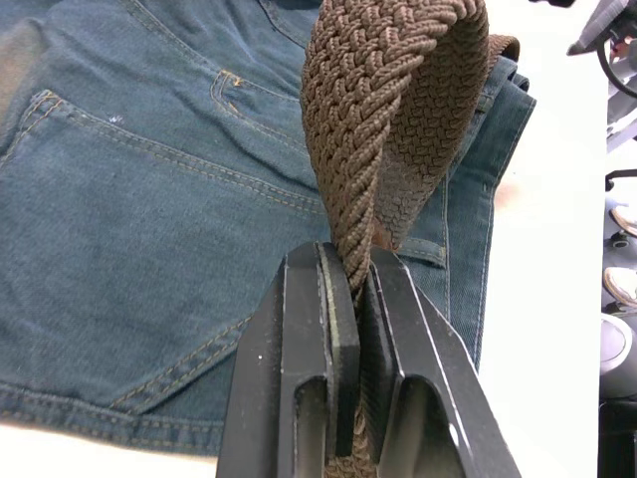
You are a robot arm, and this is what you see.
Checking the spot at (368, 145) against the spot at (100, 213), the farther from the camera turns out to be the spot at (100, 213).
For the spot at (358, 154) versus the spot at (156, 440), closer to the camera is the spot at (358, 154).
In terms of distance to the camera, between the spot at (383, 451) and the spot at (232, 277) the larger belongs to the spot at (232, 277).
The camera is separated from the spot at (102, 245) by 9.1 inches.
The distance separating the spot at (368, 145) and the spot at (156, 440) is roughly 7.2 inches.
